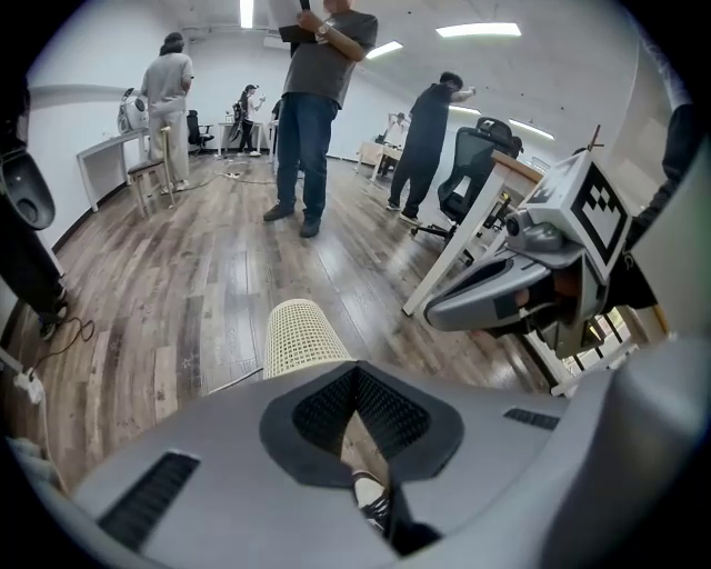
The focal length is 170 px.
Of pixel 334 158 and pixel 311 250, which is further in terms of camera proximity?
pixel 334 158

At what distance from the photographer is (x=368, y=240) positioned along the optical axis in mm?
1251

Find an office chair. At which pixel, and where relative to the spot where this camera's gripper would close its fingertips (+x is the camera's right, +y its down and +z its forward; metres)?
[471,168], offset (0.883, -0.900, 0.863)

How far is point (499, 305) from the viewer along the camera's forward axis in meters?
0.10

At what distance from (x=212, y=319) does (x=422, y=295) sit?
2.858 feet

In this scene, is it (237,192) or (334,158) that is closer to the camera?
(237,192)

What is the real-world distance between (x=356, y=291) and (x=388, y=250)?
539 millimetres

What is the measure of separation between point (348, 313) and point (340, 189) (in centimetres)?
195.4

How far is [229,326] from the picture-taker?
529 mm

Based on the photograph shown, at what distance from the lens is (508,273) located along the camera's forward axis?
10.2cm

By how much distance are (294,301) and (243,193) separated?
5.041ft

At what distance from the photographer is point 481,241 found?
226.2cm

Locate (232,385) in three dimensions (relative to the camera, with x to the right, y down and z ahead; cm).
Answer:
(-38.3, 33.3, 40.1)

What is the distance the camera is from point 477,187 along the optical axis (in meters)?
1.01

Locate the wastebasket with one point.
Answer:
(302, 339)

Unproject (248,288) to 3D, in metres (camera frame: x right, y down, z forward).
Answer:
(-0.475, 0.041, 0.670)

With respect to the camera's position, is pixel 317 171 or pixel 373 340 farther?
pixel 317 171

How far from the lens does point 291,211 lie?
1.23m

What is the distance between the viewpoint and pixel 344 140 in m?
4.07
